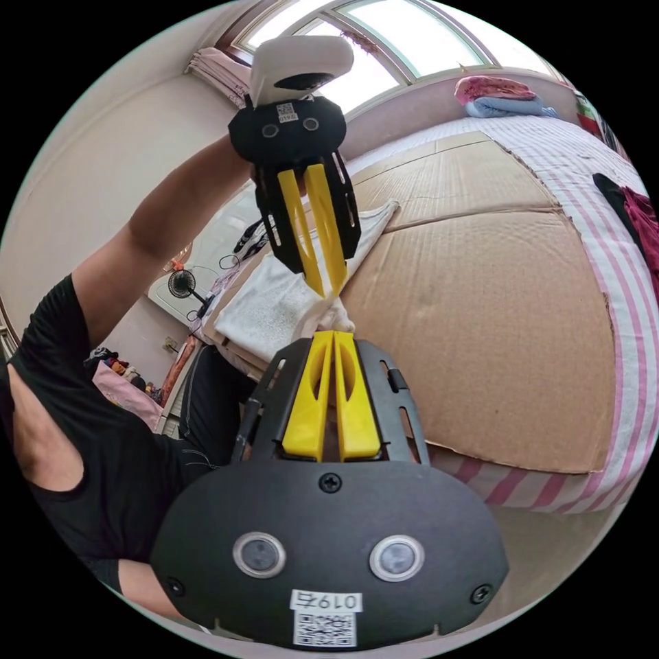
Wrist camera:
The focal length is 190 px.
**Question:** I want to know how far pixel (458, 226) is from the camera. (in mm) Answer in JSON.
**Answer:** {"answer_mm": 190}

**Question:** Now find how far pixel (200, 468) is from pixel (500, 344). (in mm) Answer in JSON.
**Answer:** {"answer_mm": 646}

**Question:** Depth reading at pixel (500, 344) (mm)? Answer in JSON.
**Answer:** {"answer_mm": 111}

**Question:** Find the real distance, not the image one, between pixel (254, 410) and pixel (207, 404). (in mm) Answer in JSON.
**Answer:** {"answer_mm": 677}

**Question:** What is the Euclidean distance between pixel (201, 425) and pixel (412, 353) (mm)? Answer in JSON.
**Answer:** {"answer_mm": 681}

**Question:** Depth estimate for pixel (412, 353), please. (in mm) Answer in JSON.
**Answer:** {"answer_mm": 158}

